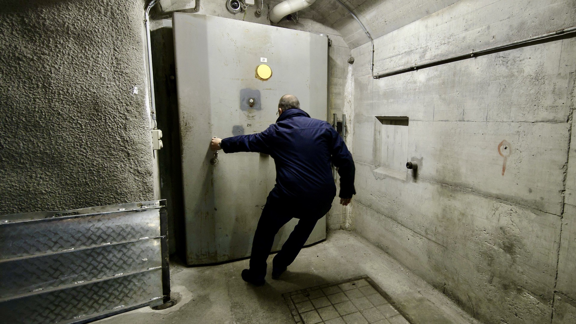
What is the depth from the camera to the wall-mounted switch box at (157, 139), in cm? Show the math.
Edges: (156, 129), (157, 149)
Physical size parallel to the image plane ≈ 14.2 cm
Size in pixels = √((157 − 156)² + (149 − 129)²) = 20 px
Focal length ≈ 270 px
Distance from the camera = focal length × physical size ÷ size in pixels = 270 × 14.2 ÷ 20 = 191.7 cm
